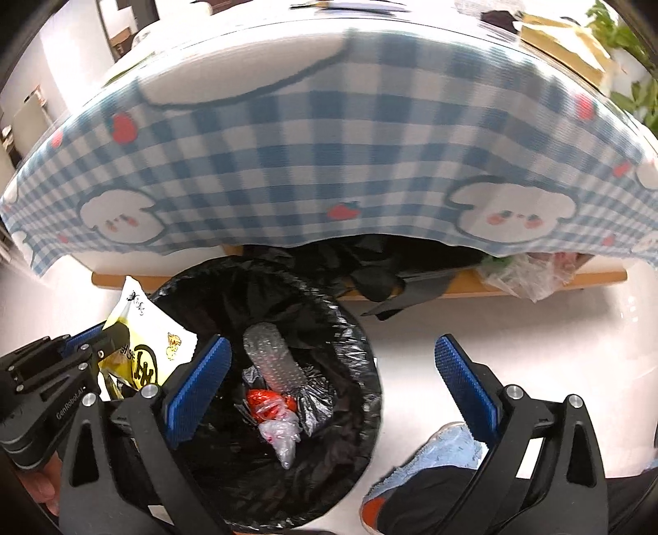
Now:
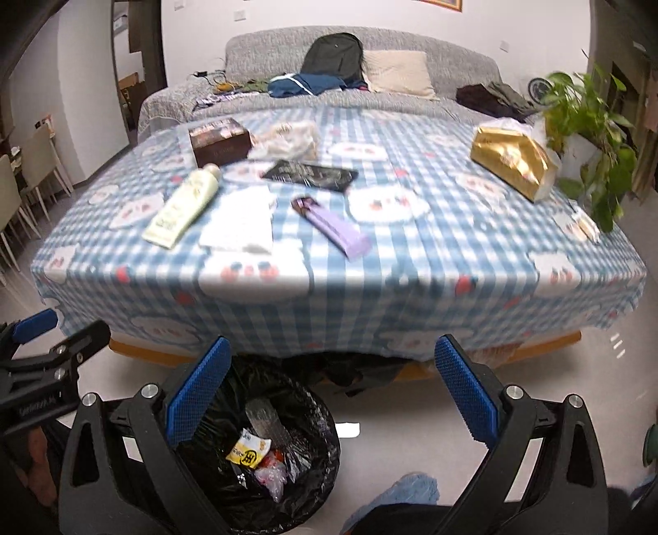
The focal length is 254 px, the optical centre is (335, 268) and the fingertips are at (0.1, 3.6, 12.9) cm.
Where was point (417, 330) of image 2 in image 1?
[514, 185]
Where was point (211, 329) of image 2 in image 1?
[171, 194]
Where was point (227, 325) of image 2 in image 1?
[192, 174]
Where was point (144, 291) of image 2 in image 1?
[77, 144]
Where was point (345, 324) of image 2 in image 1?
[406, 152]
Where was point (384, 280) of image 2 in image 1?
[488, 43]
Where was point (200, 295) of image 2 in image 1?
[144, 108]
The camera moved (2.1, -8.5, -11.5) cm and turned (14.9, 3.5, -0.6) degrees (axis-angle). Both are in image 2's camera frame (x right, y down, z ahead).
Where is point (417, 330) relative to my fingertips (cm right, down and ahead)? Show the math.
In image 1: (514, 185)
Lens distortion: too large to triangulate
Depth ~ 26.1 cm
Right of the camera ~ 8.9 cm
Down from the camera ~ 6.8 cm
Offset = (right, down, depth) - fingertips = (8.9, 6.8, 26.1) - (0.1, 3.6, 12.9) = (8.8, 3.2, 13.2) cm
Between the fingers? no
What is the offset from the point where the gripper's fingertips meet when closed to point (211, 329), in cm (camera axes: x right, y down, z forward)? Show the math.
In image 1: (171, 194)
Lens distortion: too large to triangulate
Depth ~ 25.9 cm
Right of the camera ~ -14.2 cm
Down from the camera ~ 7.0 cm
Offset = (right, down, depth) - fingertips = (-14.2, 7.0, 25.9) - (0.1, 3.6, 12.9) = (-14.3, 3.4, 13.0) cm
Between the fingers? no
